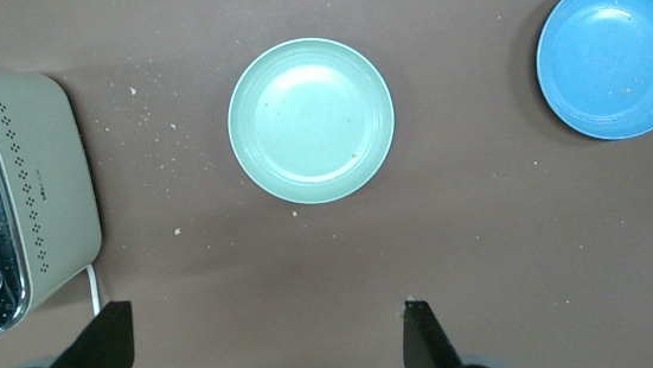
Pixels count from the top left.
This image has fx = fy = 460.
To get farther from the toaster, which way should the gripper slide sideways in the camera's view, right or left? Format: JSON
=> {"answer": "right"}
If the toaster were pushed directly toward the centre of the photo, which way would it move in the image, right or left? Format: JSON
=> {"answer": "right"}
